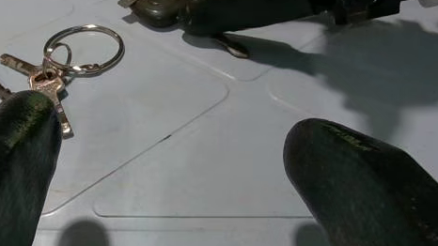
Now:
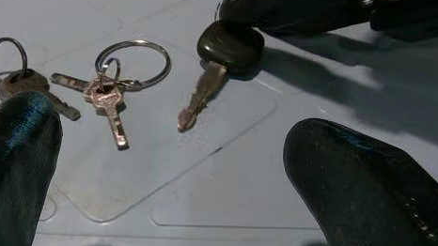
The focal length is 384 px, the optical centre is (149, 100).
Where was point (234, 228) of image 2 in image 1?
[179, 218]
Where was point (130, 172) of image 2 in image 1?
[73, 161]
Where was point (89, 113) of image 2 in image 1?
hidden
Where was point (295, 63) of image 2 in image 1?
[249, 49]
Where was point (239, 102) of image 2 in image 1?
[190, 89]
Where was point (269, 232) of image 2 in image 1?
[214, 221]
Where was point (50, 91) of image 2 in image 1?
out of view
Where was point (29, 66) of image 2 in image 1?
out of view
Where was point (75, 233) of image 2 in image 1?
hidden
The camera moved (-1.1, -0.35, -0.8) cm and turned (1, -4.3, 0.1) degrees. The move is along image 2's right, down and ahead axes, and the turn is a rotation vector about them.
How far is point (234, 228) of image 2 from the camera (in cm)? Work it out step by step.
Match in image 1: (179, 218)
Lens distortion: small
Corrected for the turn = (179, 218) rotated by (-1, 4.3, -0.1) degrees = (209, 226)
Parallax in x = 209 − 234 = -25 px
Pixels from centre = 209 − 149 = 60 px
Depth = (focal length × move right − pixels from centre × move ahead) / parallax = (384 × (-1.1) − 60 × (-0.8)) / (-25) = (-422.4 − (-48)) / (-25) = -374.4 / (-25) = 15.0 cm
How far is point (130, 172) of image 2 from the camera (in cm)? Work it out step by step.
Match in image 1: (73, 161)
Lens distortion: small
Corrected for the turn = (73, 161) rotated by (-1, 4.3, -0.1) degrees = (102, 167)
Parallax in x = 102 − 130 = -28 px
Pixels from centre = 102 − 149 = -47 px
Depth = (focal length × move right − pixels from centre × move ahead) / parallax = (384 × (-1.1) − (-47) × (-0.8)) / (-28) = (-422.4 − 37.6) / (-28) = -460 / (-28) = 16.4 cm
